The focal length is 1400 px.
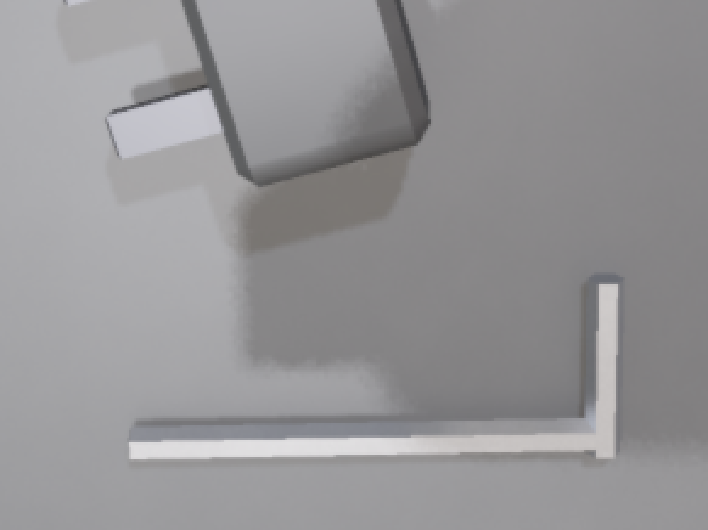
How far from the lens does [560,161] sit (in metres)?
0.205

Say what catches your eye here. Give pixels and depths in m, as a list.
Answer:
- hex key (431, 433): 0.215 m
- plug (271, 8): 0.176 m

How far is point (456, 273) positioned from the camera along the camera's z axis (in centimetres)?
21.1

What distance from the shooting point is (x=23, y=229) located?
0.694 feet

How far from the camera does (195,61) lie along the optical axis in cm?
20.2
